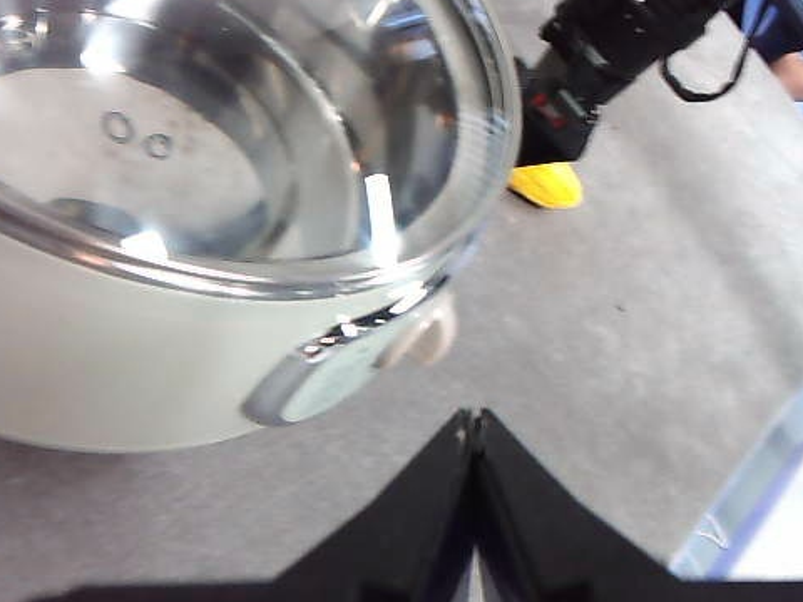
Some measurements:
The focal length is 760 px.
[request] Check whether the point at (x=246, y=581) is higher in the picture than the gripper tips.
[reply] No.
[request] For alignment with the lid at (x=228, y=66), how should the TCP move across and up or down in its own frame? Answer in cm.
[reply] Shift 11 cm to the left and 4 cm up.
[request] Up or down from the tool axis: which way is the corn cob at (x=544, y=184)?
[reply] The gripper should go down.
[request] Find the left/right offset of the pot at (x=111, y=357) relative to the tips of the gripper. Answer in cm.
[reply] 10 cm to the left, roughly.
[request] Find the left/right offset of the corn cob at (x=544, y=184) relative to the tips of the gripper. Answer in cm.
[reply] 5 cm to the right, roughly.
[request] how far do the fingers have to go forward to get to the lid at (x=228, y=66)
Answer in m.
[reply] About 0.25 m, forward only.
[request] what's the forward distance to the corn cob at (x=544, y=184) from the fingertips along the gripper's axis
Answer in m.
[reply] About 0.37 m along the axis.
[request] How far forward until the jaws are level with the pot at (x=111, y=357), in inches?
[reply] 3 in from the fingertips.
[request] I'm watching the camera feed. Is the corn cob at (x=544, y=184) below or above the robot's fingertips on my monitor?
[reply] In the photo, the corn cob at (x=544, y=184) is above the robot's fingertips.
